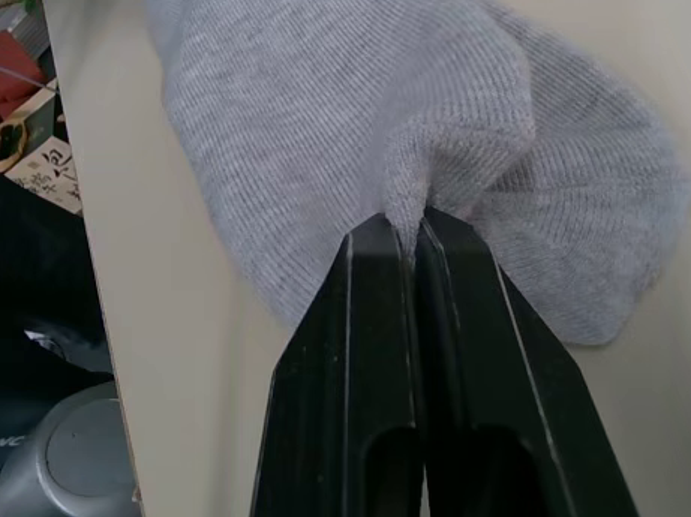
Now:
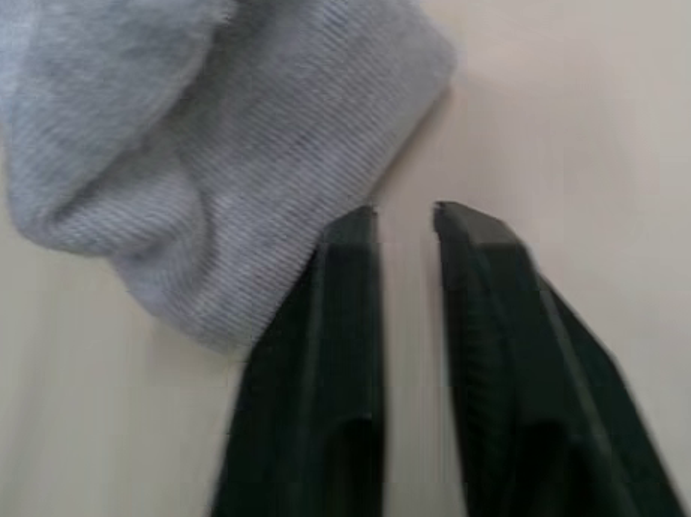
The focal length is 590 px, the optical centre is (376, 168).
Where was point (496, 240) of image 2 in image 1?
on the gripper
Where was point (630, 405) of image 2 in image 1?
on the gripper
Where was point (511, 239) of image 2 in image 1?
on the gripper
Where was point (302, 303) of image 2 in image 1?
on the gripper
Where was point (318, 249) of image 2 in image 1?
on the gripper
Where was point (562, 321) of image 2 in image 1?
on the gripper
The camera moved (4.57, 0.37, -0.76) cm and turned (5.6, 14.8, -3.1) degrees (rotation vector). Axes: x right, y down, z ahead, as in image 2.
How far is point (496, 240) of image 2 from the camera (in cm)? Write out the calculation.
Match in image 1: it moves with the camera, so can't triangulate
Depth by eye ≈ 8.0 cm
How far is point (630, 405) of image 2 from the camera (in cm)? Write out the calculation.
Match in image 1: it moves with the camera, so can't triangulate
Depth by eye ≈ 6.4 cm
